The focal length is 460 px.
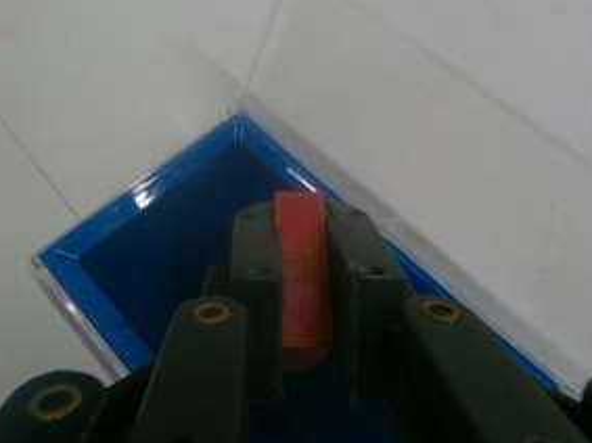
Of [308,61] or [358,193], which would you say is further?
[308,61]

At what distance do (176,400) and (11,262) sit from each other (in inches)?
4.77

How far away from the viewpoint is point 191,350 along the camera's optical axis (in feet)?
0.202

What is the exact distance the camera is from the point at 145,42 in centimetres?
19.4

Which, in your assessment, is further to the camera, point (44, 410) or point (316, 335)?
point (316, 335)

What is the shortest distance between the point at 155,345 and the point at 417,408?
7.9cm

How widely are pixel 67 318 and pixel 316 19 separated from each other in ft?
0.548

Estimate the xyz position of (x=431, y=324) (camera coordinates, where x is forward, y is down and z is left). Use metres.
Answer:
(0.070, 0.015, -0.020)

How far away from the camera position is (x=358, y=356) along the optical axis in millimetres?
78

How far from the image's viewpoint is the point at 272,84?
0.191 m

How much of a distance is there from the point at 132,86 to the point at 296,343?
0.461 feet

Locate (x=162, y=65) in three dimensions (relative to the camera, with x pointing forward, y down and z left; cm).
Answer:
(18.9, -6.7, 5.7)

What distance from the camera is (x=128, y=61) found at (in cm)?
18.8

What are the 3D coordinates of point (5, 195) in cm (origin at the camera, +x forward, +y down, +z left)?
(15.3, -0.9, 10.4)

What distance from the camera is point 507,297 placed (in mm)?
161

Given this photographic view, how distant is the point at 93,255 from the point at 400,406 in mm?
98

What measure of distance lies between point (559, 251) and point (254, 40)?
5.87 inches

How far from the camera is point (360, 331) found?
7.7 centimetres

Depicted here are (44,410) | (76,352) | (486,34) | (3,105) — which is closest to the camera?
(44,410)

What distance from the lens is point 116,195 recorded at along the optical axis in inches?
6.26

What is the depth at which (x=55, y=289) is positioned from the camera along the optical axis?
5.00 inches

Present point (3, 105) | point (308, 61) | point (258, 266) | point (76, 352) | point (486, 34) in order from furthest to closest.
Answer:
1. point (486, 34)
2. point (308, 61)
3. point (3, 105)
4. point (76, 352)
5. point (258, 266)
